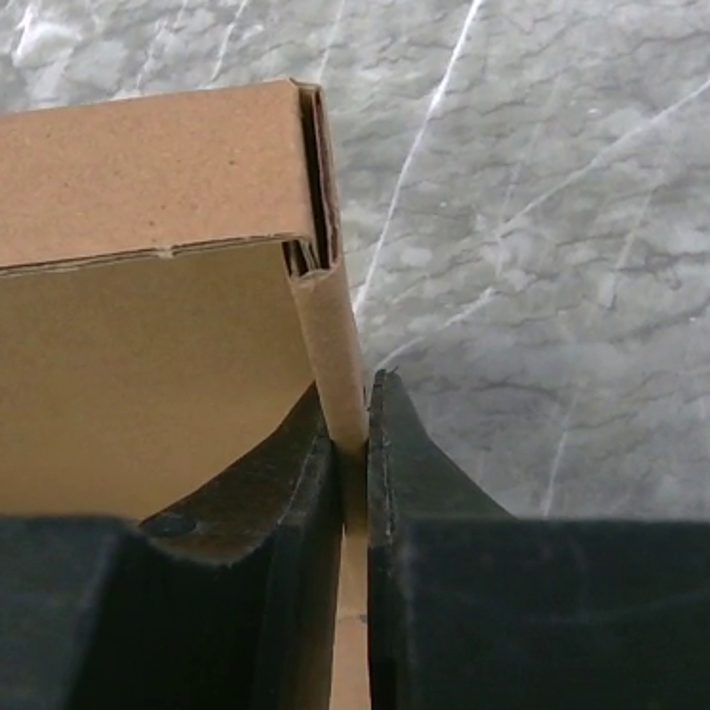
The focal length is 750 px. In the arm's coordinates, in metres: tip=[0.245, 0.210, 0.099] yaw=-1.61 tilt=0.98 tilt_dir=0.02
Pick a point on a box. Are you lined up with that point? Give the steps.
Box: at (19, 307)
Spot straight below the gripper: (398, 384)
Error right in the image ~ -0.059 m
Error up in the image ~ 0.015 m
Image right, in the arm's axes = (cos(yaw), sin(yaw)) = (cos(-1.61), sin(-1.61)) = (-0.039, -0.999)
Image up, in the arm's axes = (-sin(yaw), cos(yaw)) = (0.999, -0.039)
Move = error right * image right + error up * image up = -0.059 * (-0.039, -0.999) + 0.015 * (0.999, -0.039) = (0.017, 0.058) m
Target = tip + move = (0.245, 0.210) + (0.017, 0.058) = (0.262, 0.268) m
Length of the move = sqrt(0.017**2 + 0.058**2) = 0.060 m
Lined up (within 0.02 m)? 0.060 >= 0.02, so no
